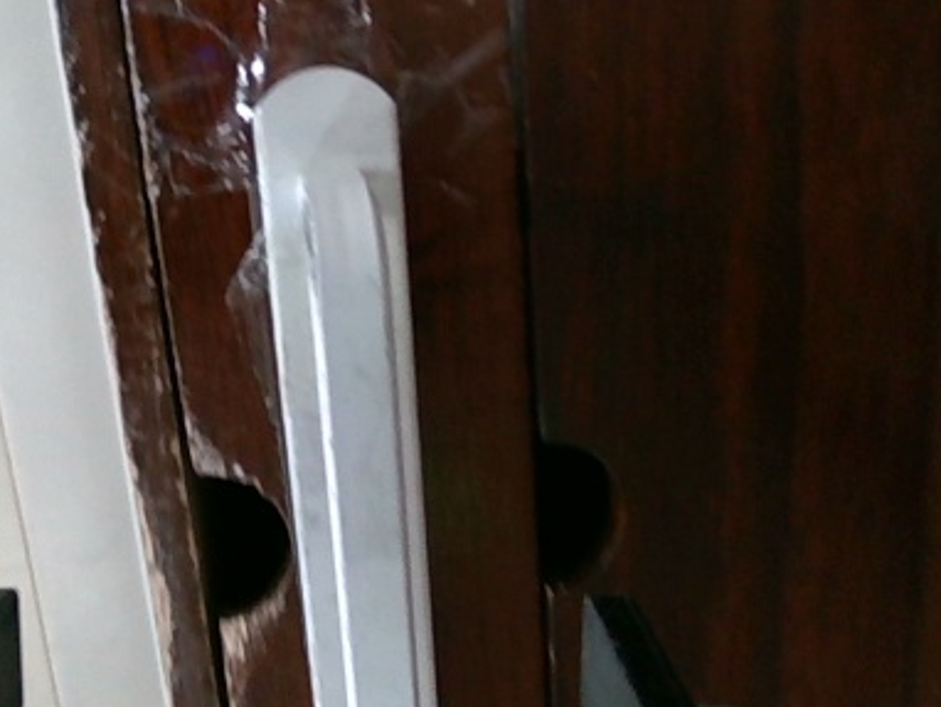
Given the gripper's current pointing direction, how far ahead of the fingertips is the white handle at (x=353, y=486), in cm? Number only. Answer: 2.4
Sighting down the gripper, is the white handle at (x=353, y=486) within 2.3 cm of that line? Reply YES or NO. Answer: YES
